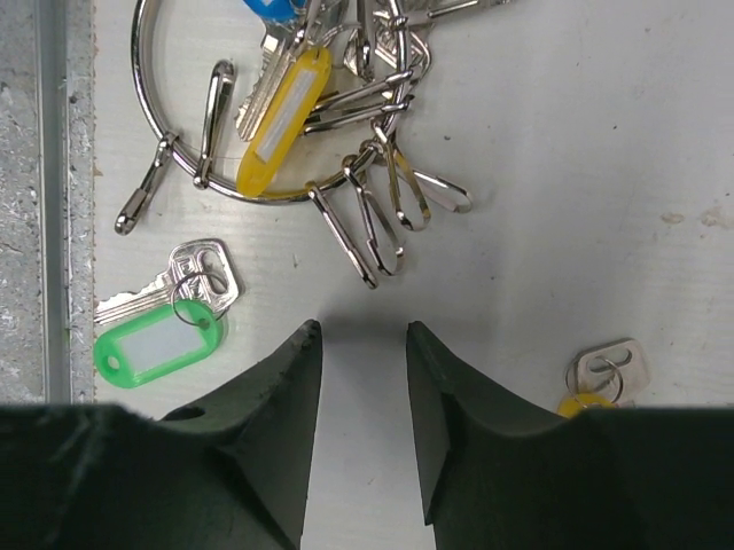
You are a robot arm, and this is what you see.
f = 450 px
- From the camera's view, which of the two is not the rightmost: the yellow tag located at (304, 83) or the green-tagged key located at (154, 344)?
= the green-tagged key
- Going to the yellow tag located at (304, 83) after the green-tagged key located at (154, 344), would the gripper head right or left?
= right
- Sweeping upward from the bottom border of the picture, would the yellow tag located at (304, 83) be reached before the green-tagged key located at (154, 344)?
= no
